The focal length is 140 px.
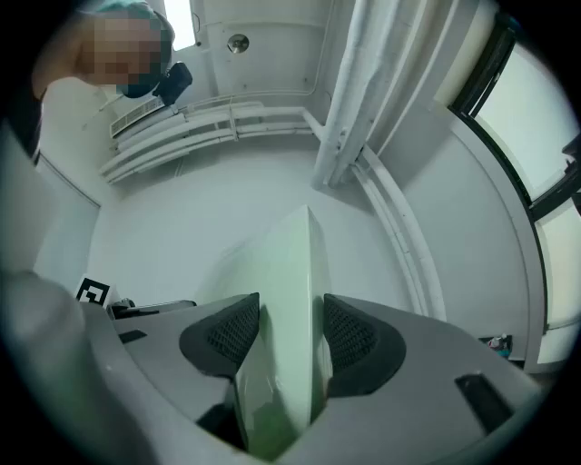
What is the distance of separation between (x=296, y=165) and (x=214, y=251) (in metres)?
1.179

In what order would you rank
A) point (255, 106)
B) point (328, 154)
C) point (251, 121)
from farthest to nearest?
point (251, 121), point (255, 106), point (328, 154)

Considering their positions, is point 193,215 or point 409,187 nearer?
point 409,187

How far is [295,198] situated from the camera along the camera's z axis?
4.126 feet

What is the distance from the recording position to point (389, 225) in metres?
0.864

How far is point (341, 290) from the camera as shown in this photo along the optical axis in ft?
3.239

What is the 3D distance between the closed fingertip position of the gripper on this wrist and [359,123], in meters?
1.083

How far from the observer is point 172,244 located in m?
0.984

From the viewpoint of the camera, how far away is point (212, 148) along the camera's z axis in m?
1.470

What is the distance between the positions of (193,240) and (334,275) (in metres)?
1.202

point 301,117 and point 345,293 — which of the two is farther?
point 301,117

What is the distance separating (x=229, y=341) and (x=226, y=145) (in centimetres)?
200.8

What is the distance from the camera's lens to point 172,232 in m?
1.026

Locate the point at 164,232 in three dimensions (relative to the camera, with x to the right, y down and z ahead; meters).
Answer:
(-1.189, 0.013, 1.017)

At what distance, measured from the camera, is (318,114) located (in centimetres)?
126.4

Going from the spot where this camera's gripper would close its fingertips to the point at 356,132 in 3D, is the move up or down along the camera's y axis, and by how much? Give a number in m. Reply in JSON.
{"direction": "up", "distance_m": 0.740}

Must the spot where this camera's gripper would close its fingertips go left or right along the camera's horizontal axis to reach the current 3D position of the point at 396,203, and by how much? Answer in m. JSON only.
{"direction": "right", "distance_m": 0.699}

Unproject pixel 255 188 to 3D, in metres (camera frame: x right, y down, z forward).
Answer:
(-0.344, -0.407, 1.263)

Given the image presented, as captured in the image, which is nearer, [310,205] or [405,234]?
[405,234]

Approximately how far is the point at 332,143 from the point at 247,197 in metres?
0.847

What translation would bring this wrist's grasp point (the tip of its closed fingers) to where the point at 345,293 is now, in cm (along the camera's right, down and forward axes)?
(43.0, 44.2, 87.1)

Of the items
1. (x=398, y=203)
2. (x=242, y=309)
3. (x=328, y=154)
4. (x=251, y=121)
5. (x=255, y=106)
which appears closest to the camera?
(x=242, y=309)

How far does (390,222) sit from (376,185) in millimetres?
319

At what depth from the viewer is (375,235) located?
118.2cm

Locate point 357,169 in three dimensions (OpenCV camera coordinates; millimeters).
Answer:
(563, -525, 1050)

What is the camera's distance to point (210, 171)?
1.317 m

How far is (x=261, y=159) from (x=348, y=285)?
5.006 ft
